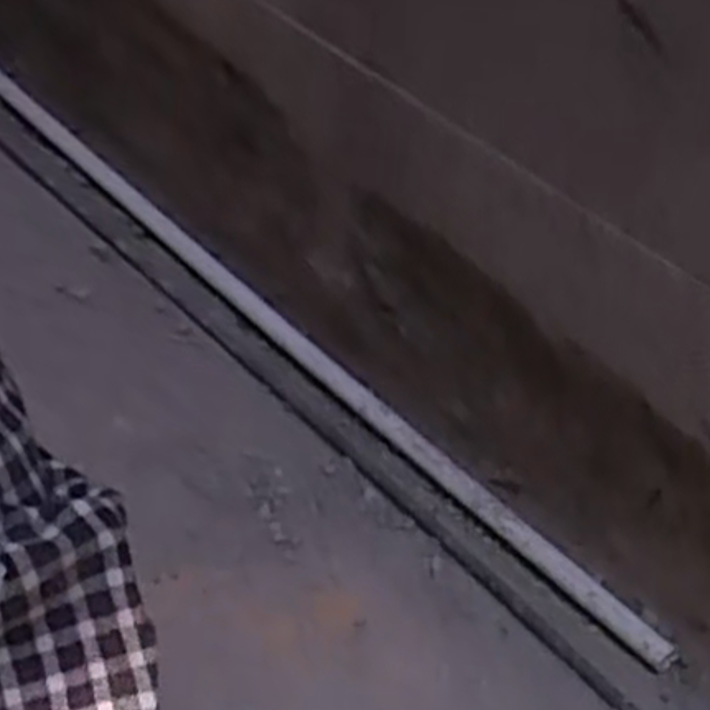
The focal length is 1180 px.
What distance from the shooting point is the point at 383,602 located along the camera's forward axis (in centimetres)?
68.9

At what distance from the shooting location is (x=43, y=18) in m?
1.01

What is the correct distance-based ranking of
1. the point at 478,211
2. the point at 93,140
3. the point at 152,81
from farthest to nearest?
the point at 93,140 > the point at 152,81 > the point at 478,211

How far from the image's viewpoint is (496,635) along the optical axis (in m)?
0.68

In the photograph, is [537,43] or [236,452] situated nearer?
[537,43]

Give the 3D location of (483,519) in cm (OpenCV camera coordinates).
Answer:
(8.0, 10.3, 72.7)

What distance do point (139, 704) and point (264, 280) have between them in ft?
1.94

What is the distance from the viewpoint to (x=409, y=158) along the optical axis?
657mm

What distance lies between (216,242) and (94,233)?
0.399 ft

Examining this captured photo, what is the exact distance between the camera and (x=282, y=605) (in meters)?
0.68

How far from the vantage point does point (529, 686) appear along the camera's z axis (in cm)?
64.4

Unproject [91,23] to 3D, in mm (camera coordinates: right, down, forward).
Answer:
(-198, -247, 942)

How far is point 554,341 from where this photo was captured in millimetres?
641

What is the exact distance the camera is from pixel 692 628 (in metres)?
0.66

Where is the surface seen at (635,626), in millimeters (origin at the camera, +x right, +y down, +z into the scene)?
(161, 156, 659)

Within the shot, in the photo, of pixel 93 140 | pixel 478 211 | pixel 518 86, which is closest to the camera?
pixel 478 211

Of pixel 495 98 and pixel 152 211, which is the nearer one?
pixel 495 98

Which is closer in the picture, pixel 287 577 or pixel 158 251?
pixel 287 577

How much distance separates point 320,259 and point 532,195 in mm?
250

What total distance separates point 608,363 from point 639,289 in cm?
6.7

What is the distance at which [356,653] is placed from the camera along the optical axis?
2.166 ft

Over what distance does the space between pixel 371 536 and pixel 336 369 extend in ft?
0.44

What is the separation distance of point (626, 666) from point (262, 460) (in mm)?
265
